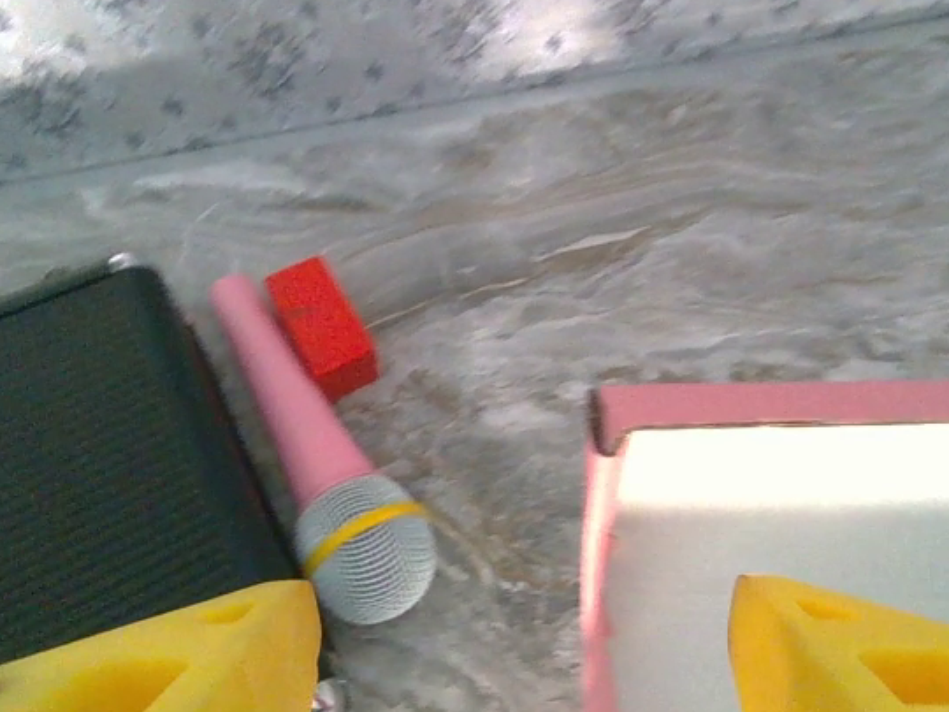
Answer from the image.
Horizontally in the image, which side of the black box near (81, 463) is the gripper on?

Right

To reach the black box near (81, 463), does the pink microphone need to go left or right, judging by the image?

Left

Tell me whether the pink microphone needs to go down or up in the image to reach the small red block near (322, 324).

Up

Horizontal direction for moving the black box near (81, 463) to the small red block near (322, 324)? (left/right)

Right

Which way in the image, up or down, should the robot move the black box near (81, 463) to put it at the small red block near (322, 324)?

Up

